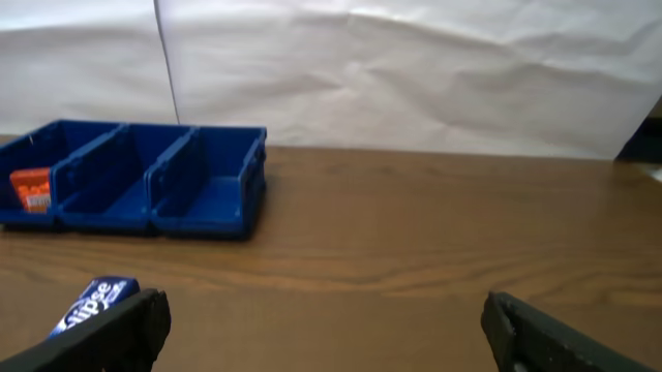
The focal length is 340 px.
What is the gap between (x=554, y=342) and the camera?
70 millimetres

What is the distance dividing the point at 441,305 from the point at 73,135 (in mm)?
521

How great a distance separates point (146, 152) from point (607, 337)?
1.845 ft

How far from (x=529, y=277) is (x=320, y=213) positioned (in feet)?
0.794

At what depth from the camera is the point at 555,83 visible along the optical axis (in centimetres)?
53.2

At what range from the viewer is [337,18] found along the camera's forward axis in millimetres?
496

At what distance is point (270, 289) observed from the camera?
321 millimetres

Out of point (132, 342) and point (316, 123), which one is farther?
point (316, 123)

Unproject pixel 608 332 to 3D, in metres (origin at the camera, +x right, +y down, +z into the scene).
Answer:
(0.241, 0.123, 0.290)

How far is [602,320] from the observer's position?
0.299 m

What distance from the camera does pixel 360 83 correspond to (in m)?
0.542

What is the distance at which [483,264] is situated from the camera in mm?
361

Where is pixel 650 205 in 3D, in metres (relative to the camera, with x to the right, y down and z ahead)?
(0.454, 0.022, 0.476)

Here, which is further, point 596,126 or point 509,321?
point 596,126

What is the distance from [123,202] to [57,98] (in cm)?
29.9

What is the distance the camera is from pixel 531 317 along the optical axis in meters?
0.079

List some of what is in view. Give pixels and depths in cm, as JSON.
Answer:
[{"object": "white backdrop", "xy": [414, 72], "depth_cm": 53.2}]

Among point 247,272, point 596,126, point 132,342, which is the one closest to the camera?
point 132,342
